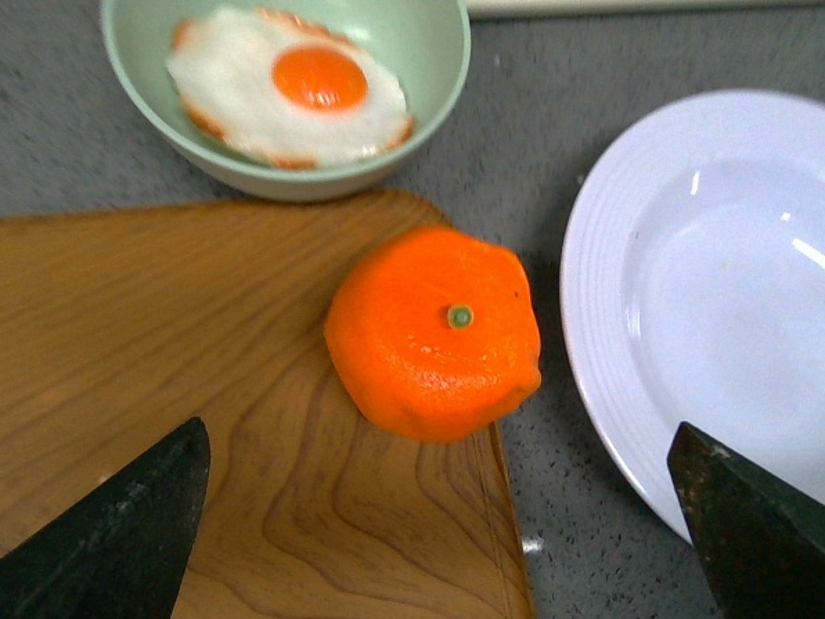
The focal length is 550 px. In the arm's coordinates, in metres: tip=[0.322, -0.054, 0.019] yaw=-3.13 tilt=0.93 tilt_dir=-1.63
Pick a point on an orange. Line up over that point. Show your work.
Orange: at (432, 328)
Going straight down, the gripper lands at: (373, 507)
Gap right in the image ≈ 0.010 m
Gap up in the image ≈ 0.045 m
Image right, in the arm's axes = (cos(yaw), sin(yaw)) = (cos(-3.13), sin(-3.13)) = (-1.000, -0.012)
Image up, in the arm's axes = (-sin(yaw), cos(yaw)) = (0.012, -1.000)
Move = gap right · image right + gap up · image up = 0.010 · (-1.000, -0.012) + 0.045 · (0.012, -1.000) = (-0.009, -0.045) m
New position = tip + move = (0.322, -0.054) + (-0.009, -0.045) = (0.313, -0.099) m
Distance to move = √((-0.009)² + (-0.045)²) = 0.046 m
Lined up to begin with (within 0.02 m)? 0.046 ≥ 0.02, so no
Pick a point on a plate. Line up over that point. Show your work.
Plate: at (694, 266)
Going straight down, the gripper lands at: (373, 507)
Gap right in the image ≈ 0.146 m
Gap up in the image ≈ 0.111 m
Image right, in the arm's axes = (cos(yaw), sin(yaw)) = (cos(-3.13), sin(-3.13)) = (-1.000, -0.012)
Image up, in the arm's axes = (-sin(yaw), cos(yaw)) = (0.012, -1.000)
Move = gap right · image right + gap up · image up = 0.146 · (-1.000, -0.012) + 0.111 · (0.012, -1.000) = (-0.145, -0.113) m
New position = tip + move = (0.322, -0.054) + (-0.145, -0.113) = (0.177, -0.167) m
Distance to move = √((-0.145)² + (-0.113)²) = 0.184 m
Lined up to begin with (within 0.02 m)? 0.184 ≥ 0.02, so no
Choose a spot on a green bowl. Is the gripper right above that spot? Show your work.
Green bowl: at (420, 38)
Going straight down, the gripper lands at: (373, 507)
Gap right in the image ≈ 0.009 m
Gap up in the image ≈ 0.188 m
Image right, in the arm's axes = (cos(yaw), sin(yaw)) = (cos(-3.13), sin(-3.13)) = (-1.000, -0.012)
Image up, in the arm's axes = (-sin(yaw), cos(yaw)) = (0.012, -1.000)
Move = gap right · image right + gap up · image up = 0.009 · (-1.000, -0.012) + 0.188 · (0.012, -1.000) = (-0.007, -0.188) m
New position = tip + move = (0.322, -0.054) + (-0.007, -0.188) = (0.315, -0.242) m
Distance to move = √((-0.007)² + (-0.188)²) = 0.188 m
Lined up (within 0.02 m)? 0.188 ≥ 0.02, so no
